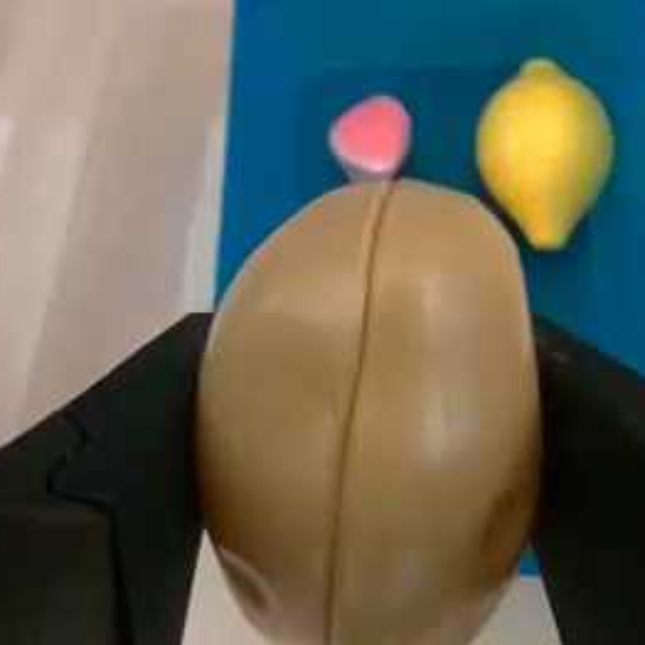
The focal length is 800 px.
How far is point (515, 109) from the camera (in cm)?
25.5
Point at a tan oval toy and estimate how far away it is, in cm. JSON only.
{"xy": [368, 402], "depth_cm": 7.6}
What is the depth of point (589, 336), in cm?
26.2
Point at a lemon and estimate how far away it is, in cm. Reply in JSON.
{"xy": [542, 134], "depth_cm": 24.6}
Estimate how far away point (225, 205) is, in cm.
22.9
